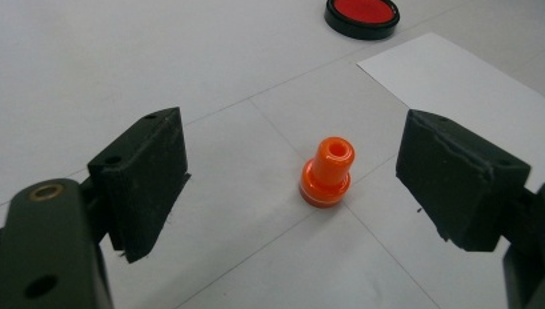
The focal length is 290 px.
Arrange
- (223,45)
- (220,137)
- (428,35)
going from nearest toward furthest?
1. (220,137)
2. (223,45)
3. (428,35)

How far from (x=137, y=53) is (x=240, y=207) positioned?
15.1 centimetres

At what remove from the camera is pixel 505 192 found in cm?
6.9

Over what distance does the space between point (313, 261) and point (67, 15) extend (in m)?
0.28

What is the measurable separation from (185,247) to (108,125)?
94 millimetres

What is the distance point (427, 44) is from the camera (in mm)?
260

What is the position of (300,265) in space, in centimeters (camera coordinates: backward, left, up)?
(-13.8, -1.3, -5.3)

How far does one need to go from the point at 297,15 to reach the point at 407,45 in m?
0.10

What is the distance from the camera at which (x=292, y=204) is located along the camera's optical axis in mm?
157

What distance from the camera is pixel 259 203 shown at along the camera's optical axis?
15.6cm

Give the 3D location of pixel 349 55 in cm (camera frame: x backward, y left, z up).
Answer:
(-24.2, -6.5, 8.3)

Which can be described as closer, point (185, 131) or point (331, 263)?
point (331, 263)

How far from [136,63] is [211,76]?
5.7cm

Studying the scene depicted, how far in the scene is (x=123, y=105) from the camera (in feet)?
0.62

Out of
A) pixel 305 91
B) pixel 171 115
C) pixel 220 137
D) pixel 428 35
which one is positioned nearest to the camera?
pixel 171 115

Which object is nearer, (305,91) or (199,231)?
(199,231)

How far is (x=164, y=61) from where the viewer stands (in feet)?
0.71

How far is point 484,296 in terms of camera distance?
0.14 meters

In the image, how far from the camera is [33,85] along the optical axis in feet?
0.63

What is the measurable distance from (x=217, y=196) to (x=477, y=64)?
24.8cm

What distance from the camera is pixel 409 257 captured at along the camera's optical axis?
14.5 centimetres

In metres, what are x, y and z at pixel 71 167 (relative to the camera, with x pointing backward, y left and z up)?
(-0.158, 0.111, -0.007)

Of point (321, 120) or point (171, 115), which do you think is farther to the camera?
point (321, 120)
